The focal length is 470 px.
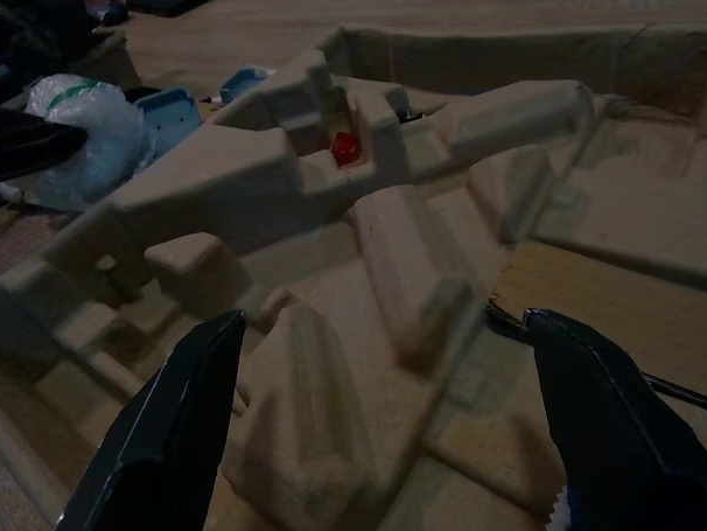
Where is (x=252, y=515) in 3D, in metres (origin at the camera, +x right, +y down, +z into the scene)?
(-0.026, 0.065, 0.124)

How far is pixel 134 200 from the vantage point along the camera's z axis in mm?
211

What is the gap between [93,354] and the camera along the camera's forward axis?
0.18 metres

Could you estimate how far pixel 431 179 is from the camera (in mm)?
224

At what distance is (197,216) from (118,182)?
116mm

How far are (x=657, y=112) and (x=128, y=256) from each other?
0.27 m

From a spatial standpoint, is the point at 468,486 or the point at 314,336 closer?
the point at 468,486

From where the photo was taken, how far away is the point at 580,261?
168mm

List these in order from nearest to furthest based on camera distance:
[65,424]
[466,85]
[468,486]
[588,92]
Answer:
[468,486] < [65,424] < [588,92] < [466,85]

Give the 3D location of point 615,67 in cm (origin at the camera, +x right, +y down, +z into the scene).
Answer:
(13.0, -9.9, 23.3)

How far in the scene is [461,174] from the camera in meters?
0.22

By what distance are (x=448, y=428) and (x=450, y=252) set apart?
0.204ft

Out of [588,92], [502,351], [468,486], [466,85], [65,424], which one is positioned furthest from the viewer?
[466,85]

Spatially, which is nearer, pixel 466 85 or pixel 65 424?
pixel 65 424

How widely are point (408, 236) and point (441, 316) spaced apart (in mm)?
37

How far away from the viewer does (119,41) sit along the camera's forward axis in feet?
1.28

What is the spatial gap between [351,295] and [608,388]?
0.10 meters

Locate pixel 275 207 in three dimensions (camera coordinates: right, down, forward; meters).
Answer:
(-0.037, -0.028, 0.222)

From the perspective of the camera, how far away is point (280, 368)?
0.476 ft

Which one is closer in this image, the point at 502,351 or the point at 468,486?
the point at 468,486

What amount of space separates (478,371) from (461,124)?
122mm

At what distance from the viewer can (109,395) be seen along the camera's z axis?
0.19 meters

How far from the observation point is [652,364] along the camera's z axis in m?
0.14
